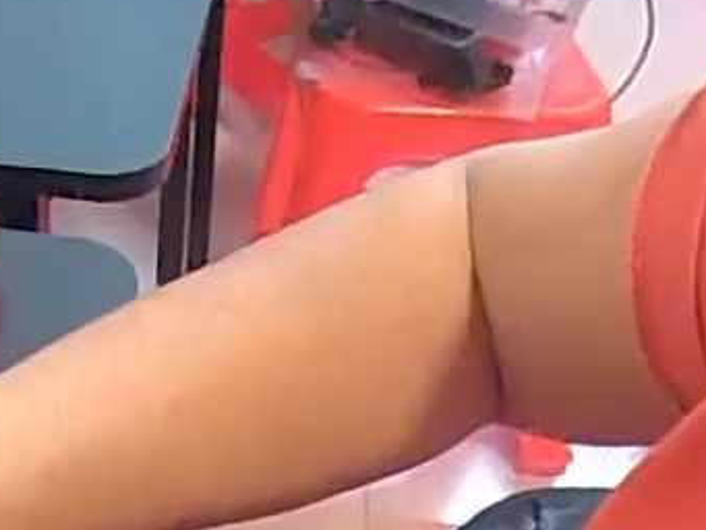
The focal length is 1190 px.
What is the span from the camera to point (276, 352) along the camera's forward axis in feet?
1.102

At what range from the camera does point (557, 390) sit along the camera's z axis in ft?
1.256

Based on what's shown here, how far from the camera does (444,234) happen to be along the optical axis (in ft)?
1.210

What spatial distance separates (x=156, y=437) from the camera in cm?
31.3

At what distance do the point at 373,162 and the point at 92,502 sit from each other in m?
1.037

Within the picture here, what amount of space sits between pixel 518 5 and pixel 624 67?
17.6 centimetres

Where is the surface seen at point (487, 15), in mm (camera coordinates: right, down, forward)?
(135, -258, 1271)

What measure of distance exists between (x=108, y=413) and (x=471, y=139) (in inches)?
41.18

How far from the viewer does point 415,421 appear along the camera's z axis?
1.175 ft

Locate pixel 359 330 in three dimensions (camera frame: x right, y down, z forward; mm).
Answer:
(1, 19, 348)

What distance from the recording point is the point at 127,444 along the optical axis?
0.309 m

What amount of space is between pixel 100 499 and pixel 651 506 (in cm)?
13.5

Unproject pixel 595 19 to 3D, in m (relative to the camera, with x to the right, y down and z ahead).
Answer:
(0.241, -0.251, 1.272)

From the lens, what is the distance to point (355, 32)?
124.4 centimetres

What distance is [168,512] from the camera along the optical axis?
325 millimetres

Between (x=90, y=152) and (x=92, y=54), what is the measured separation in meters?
0.136

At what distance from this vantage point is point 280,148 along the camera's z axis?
128.6 cm
